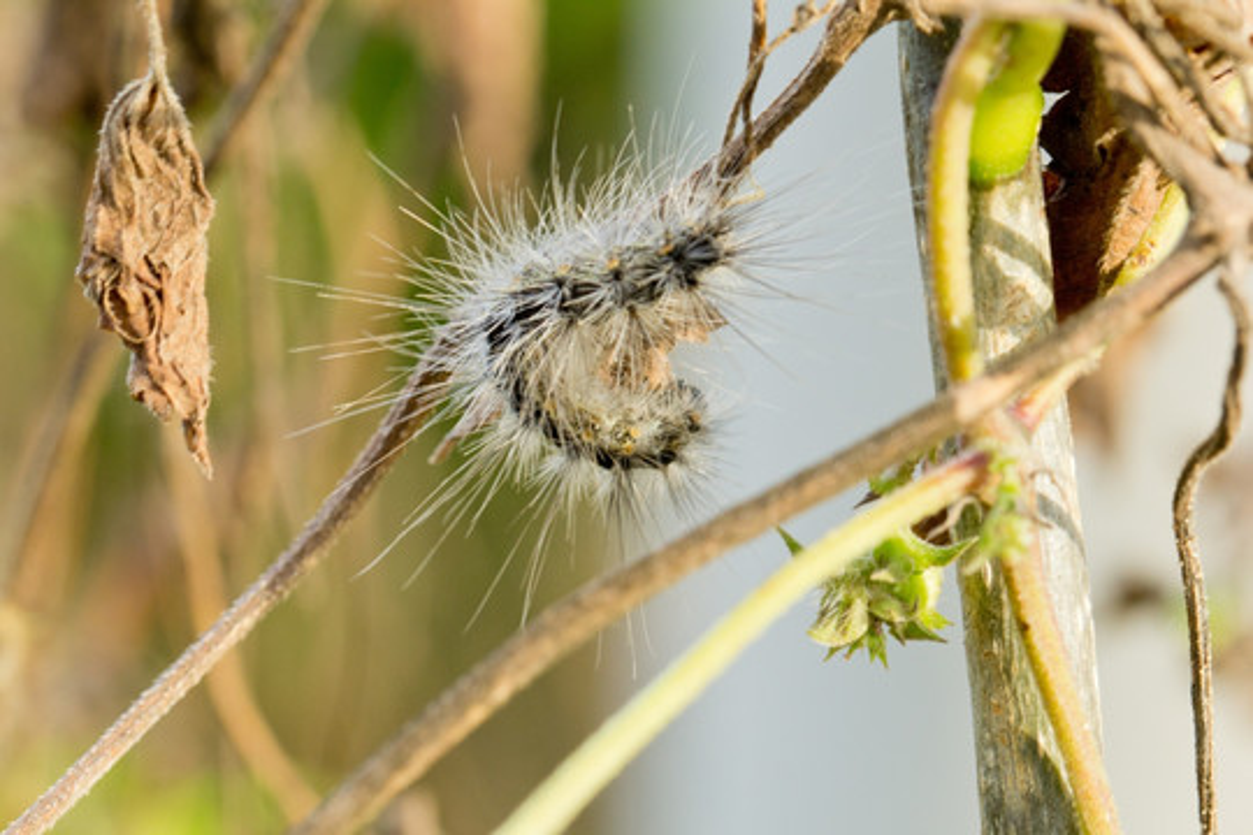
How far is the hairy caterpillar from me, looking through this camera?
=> 13.4 cm.
